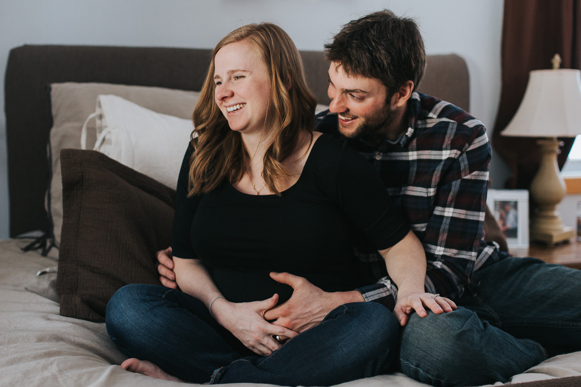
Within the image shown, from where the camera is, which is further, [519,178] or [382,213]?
[519,178]

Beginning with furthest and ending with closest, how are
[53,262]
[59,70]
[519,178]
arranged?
[519,178]
[59,70]
[53,262]

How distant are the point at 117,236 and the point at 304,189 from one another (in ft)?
1.69

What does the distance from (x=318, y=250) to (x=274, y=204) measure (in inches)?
5.9

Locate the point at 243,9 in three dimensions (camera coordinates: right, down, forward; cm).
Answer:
(-21, -83, 199)

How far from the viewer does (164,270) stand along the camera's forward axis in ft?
3.86

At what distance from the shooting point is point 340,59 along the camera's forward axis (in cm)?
112

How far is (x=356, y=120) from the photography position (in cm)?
115

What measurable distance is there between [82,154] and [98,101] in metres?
0.36

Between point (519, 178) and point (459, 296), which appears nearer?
point (459, 296)

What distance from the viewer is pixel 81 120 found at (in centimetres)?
153

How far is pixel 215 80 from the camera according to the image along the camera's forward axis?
1.09 m

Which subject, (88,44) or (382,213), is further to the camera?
(88,44)

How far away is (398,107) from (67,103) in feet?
3.72

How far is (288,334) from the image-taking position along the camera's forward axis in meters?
0.94

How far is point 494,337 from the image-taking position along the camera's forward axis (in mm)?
896

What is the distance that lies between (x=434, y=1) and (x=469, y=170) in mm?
1389

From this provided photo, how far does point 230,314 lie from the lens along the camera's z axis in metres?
0.99

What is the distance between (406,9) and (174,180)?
4.89 ft

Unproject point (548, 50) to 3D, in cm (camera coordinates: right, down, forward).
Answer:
(131, -73, 225)

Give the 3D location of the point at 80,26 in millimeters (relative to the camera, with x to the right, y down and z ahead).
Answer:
(-882, -701, 1856)

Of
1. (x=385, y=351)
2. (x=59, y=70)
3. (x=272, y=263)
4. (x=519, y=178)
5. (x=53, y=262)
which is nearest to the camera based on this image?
(x=385, y=351)

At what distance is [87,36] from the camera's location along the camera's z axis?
6.13 feet
